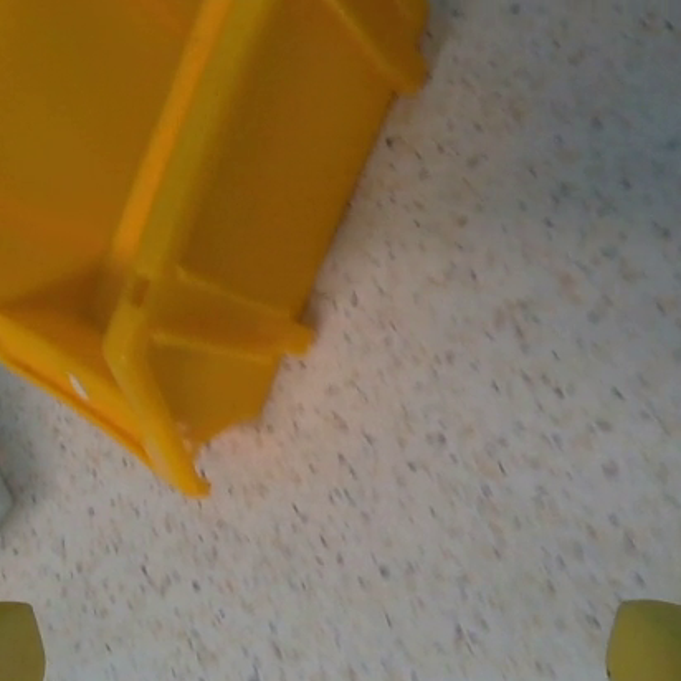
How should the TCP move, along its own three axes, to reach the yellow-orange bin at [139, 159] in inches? 2.8 inches left, then 1.7 inches up, then 8.0 inches forward
